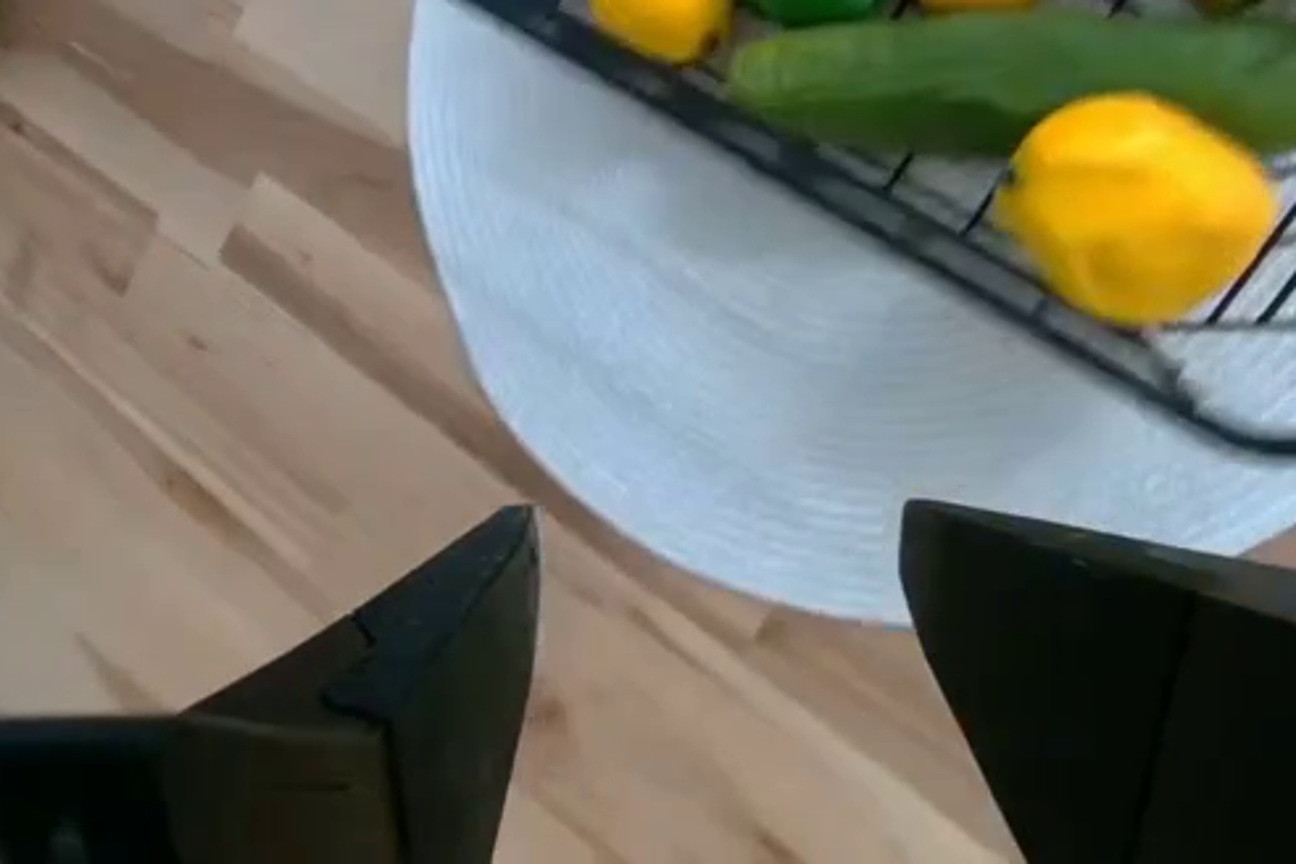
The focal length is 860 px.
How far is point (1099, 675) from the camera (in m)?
0.068
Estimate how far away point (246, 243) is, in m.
0.367
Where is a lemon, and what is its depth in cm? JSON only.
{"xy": [1136, 201], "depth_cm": 19.5}
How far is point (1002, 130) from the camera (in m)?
0.240
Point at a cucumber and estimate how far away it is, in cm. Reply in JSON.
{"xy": [1026, 75], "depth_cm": 23.1}
